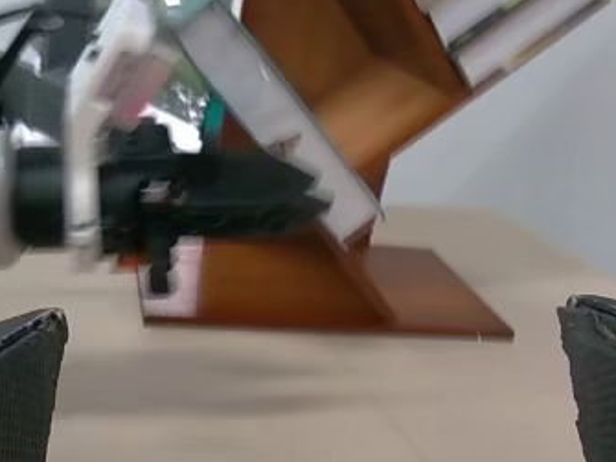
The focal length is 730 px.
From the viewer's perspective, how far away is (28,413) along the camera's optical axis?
84 millimetres

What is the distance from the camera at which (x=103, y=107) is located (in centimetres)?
31.1

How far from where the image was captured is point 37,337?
8.9 cm

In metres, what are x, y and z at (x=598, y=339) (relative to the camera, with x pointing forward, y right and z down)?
(0.094, 0.036, 0.014)

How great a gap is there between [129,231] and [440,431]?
0.687ft

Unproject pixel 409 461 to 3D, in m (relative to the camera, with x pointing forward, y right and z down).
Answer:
(0.377, 0.051, 0.118)

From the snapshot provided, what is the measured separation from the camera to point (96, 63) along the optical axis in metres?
0.305

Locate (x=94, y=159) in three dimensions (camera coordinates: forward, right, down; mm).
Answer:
(314, -95, -32)

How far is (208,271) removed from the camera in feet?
1.704

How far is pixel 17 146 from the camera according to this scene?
32.4 centimetres

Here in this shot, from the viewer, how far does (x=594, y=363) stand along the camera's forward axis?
0.309 feet

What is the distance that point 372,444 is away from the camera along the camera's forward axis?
38.2 cm

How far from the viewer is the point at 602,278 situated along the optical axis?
700 millimetres
